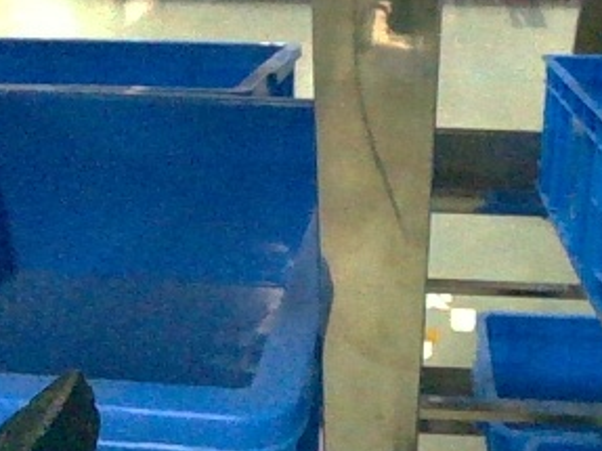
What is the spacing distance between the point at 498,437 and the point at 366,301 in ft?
2.439

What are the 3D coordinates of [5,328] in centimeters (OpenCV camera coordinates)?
(-23.7, 8.3, 71.3)

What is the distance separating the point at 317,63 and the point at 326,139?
2.5 centimetres

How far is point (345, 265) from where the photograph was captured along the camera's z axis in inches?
11.59

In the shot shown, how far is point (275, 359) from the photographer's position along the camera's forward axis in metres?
0.300

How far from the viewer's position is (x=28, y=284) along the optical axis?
78.0 cm

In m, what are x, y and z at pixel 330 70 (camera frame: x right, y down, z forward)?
(0.009, -0.048, 0.259)

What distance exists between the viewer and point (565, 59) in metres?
1.039

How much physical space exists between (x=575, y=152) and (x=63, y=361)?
509 millimetres

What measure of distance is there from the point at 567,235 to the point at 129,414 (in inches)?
25.88

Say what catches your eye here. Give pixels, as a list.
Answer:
- steel upright post [378, 215]

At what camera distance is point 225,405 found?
0.901 feet

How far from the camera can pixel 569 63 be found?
104.1 cm

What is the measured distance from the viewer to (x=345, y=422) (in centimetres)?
33.6

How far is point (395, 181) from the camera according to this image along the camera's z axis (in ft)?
0.901
